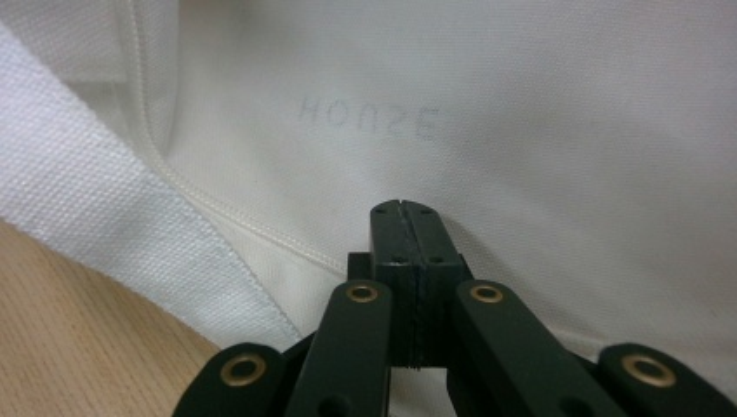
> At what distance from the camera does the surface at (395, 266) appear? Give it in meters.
0.080 meters
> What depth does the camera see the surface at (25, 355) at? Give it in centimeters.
10.5 centimeters
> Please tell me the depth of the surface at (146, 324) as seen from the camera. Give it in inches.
4.3 inches
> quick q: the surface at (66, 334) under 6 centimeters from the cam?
no
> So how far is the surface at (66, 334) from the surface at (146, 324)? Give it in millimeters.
23 millimeters
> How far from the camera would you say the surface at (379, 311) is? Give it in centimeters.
6.8 centimeters
